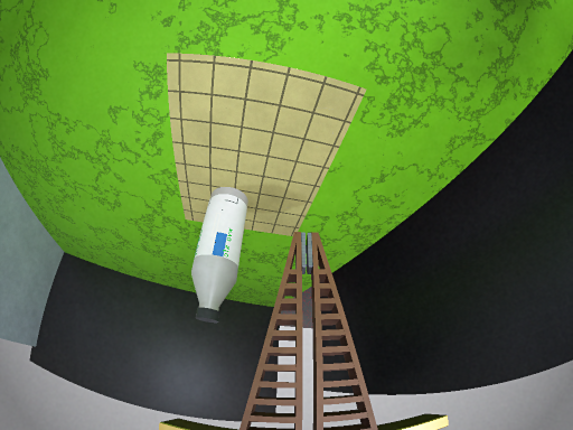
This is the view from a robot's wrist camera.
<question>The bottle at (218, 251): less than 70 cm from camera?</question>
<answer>Yes.</answer>
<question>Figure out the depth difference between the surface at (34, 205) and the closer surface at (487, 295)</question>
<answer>6.4 cm.</answer>
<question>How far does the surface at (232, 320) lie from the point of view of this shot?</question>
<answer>83.7 cm.</answer>
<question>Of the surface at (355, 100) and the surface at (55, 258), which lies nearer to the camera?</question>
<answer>The surface at (355, 100).</answer>
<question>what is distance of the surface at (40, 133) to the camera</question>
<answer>24.7 cm.</answer>
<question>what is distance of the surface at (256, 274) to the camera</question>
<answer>64.9 cm.</answer>
